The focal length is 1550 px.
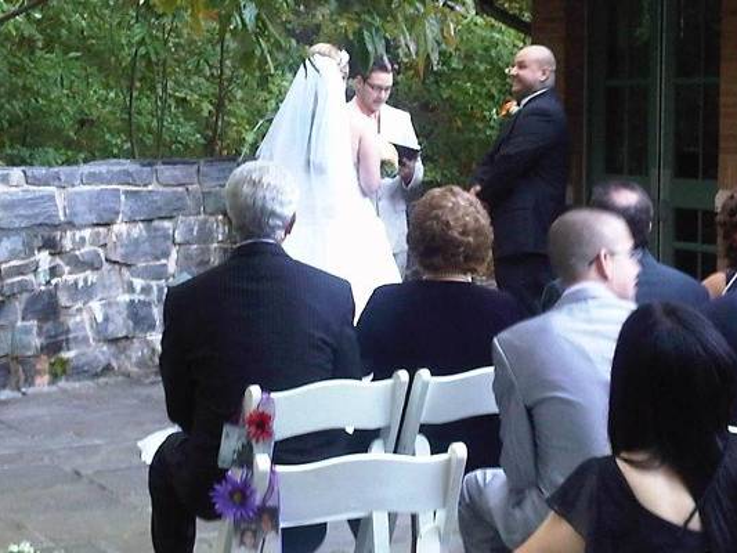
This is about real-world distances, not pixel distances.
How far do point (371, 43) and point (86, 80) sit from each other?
7466 mm

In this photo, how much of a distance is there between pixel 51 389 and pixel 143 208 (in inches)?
46.3

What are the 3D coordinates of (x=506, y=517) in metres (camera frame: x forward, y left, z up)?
(3.79, -0.34, -0.59)

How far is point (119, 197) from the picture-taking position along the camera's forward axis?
8859mm

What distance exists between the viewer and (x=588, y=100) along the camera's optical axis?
9743 millimetres

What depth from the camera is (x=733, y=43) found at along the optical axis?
856cm

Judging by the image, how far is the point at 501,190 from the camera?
7.68 metres

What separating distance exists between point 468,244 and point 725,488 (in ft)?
6.52

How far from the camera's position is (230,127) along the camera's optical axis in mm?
11992

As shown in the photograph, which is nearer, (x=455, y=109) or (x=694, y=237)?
(x=694, y=237)

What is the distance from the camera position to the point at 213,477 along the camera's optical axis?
4.29m

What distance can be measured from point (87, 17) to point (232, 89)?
3.94ft

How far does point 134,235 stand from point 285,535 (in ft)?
16.0

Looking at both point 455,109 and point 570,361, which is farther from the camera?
point 455,109

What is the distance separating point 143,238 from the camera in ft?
29.6

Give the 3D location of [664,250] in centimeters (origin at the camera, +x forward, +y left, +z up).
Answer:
(931, -177, 15)

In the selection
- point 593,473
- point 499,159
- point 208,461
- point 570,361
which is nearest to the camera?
point 593,473

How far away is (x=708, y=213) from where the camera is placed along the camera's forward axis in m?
9.00

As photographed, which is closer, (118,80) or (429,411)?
(429,411)

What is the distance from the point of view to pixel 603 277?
154 inches

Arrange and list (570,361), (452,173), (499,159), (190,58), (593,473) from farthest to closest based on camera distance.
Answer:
1. (452,173)
2. (190,58)
3. (499,159)
4. (570,361)
5. (593,473)

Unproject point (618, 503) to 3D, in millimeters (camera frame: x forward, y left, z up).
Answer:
(2696, -434, -394)

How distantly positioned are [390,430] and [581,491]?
157 cm
